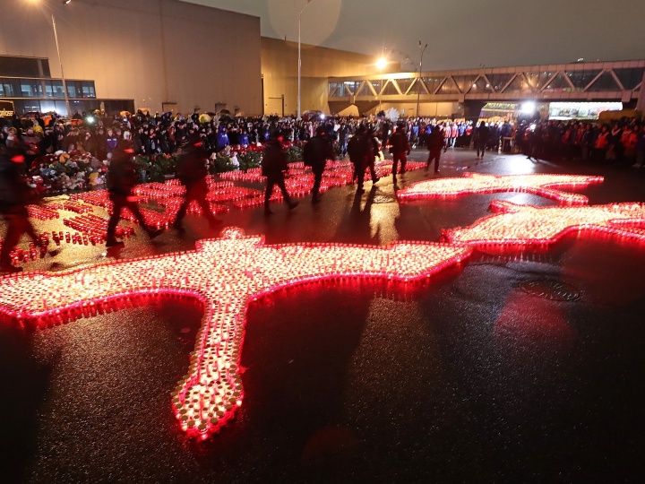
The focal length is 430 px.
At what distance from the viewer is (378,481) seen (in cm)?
315

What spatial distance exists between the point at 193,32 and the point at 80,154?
4012 cm

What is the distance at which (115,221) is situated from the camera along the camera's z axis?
8.20 m

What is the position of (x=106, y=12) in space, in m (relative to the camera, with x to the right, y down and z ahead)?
(-21.41, -22.73, 42.14)

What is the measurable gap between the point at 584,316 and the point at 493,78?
5950 centimetres

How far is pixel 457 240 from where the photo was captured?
873 cm

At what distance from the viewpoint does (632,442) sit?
11.6ft

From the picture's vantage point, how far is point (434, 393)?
4.11 meters

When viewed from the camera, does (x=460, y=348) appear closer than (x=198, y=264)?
Yes

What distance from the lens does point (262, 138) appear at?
2529cm

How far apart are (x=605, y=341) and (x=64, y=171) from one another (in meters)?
15.5

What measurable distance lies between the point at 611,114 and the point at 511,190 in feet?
72.5

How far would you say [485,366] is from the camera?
4573 millimetres

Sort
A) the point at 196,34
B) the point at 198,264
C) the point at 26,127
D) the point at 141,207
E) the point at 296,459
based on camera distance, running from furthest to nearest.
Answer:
the point at 196,34
the point at 26,127
the point at 141,207
the point at 198,264
the point at 296,459

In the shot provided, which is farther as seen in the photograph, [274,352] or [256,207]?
[256,207]

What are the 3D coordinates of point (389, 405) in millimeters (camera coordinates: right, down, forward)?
(608, 1495, 3943)

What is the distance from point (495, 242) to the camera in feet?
28.7

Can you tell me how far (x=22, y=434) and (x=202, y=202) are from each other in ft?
20.6

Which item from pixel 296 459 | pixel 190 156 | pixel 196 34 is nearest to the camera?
pixel 296 459

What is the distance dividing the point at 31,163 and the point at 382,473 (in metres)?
15.9

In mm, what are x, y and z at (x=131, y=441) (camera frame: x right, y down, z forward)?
(-1569, 1633, 3495)

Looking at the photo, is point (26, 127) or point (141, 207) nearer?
point (141, 207)

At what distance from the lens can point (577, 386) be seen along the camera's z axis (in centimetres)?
425
